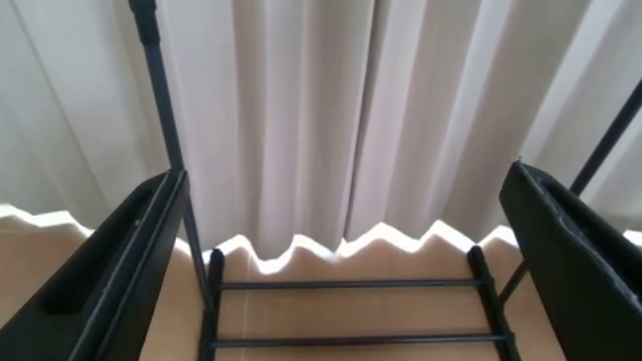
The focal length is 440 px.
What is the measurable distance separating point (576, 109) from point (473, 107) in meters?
0.253

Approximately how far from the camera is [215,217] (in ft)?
3.934

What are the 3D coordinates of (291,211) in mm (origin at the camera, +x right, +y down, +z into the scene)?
(-83, 84, 1199)

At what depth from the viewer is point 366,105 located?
37.01 inches

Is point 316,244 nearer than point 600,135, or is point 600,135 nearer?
point 600,135

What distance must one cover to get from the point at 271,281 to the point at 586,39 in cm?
92.9

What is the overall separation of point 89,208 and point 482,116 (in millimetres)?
1060

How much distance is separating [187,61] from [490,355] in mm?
996

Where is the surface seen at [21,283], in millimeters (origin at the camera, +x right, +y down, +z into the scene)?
(-832, 285, 1174)

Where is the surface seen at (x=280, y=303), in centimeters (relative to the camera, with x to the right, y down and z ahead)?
(-11.0, 33.2, 116.8)

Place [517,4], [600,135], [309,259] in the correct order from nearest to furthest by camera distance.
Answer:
[517,4], [600,135], [309,259]

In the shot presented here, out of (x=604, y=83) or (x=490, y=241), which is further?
(x=490, y=241)

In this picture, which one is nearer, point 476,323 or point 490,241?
point 476,323

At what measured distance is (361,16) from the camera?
801 millimetres

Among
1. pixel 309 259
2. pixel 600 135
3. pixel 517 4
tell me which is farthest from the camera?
pixel 309 259

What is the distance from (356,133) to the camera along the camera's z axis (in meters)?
0.989

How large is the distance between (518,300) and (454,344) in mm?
251

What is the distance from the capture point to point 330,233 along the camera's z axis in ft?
4.050

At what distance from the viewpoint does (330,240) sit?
49.30 inches

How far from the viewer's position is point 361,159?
1.045m

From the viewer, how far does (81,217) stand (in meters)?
1.232

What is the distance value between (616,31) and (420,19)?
0.416m

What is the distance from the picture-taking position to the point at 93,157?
3.356ft
